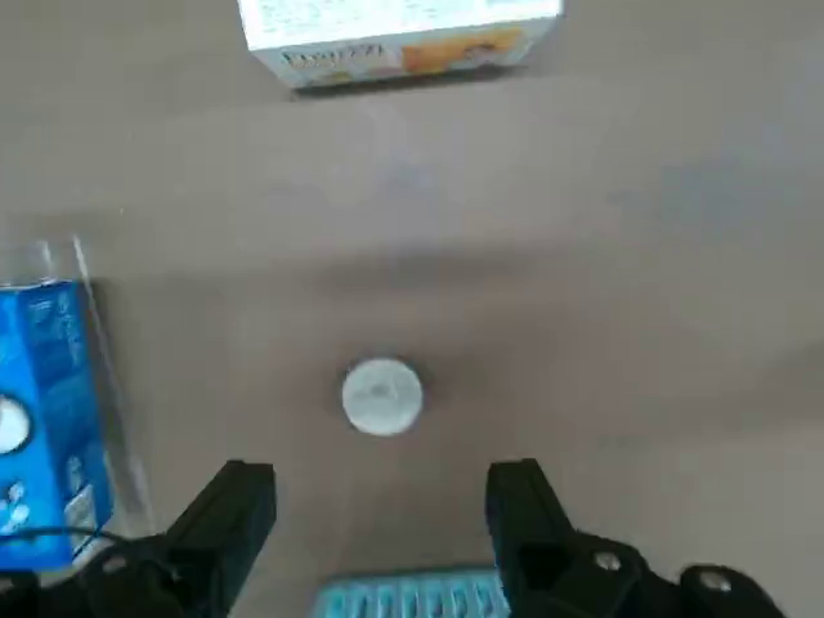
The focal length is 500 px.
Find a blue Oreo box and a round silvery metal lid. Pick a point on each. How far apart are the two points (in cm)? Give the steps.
Blue Oreo box: pixel (53, 453), depth: about 29.9 cm
Round silvery metal lid: pixel (381, 393), depth: about 37.6 cm
Offset across the image: about 19.6 cm
Depth offset = 37.6 - 29.9 = 7.7 cm
Total distance = sqrt(offset across the image^2 + depth offset^2) = sqrt(19.6^2 + 7.7^2) = 21.1 cm
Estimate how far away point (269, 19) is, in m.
0.24
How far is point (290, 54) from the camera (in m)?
0.26
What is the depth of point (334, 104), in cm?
33.8
